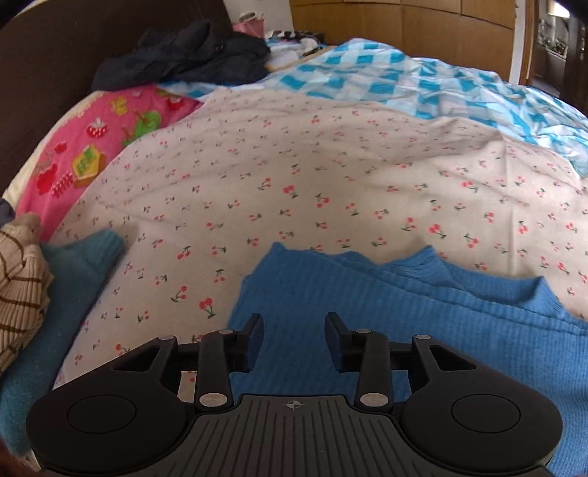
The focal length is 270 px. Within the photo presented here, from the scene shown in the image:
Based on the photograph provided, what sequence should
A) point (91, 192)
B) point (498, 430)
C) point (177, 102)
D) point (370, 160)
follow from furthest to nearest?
point (177, 102) → point (91, 192) → point (370, 160) → point (498, 430)

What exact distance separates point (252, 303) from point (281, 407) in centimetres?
15.1

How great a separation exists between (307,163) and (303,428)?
0.296 meters

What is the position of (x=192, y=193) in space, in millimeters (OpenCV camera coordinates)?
(-123, -73, 310)

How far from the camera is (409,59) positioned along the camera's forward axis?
622mm

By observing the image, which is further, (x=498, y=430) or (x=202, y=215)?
(x=202, y=215)

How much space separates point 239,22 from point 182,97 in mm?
893

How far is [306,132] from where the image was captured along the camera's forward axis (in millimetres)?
386

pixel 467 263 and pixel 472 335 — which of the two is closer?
pixel 472 335

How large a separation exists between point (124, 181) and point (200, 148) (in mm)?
135

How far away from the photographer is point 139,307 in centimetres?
22.0

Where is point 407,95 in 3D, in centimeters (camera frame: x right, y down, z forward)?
(23.2, -32.5, 46.0)

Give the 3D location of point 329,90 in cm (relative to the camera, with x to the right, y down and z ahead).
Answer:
(7.4, -34.4, 50.1)

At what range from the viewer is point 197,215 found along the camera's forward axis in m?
0.285

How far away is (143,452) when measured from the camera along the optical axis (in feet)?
0.115

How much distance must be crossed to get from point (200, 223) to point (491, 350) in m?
0.290

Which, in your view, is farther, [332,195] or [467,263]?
[332,195]

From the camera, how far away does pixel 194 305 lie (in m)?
0.219

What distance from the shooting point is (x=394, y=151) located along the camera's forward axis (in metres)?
0.328

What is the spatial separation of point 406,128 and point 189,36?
64.6 centimetres

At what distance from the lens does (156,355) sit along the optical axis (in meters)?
0.072

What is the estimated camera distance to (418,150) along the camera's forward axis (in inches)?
12.49

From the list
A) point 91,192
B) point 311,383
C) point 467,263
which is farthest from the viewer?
point 91,192
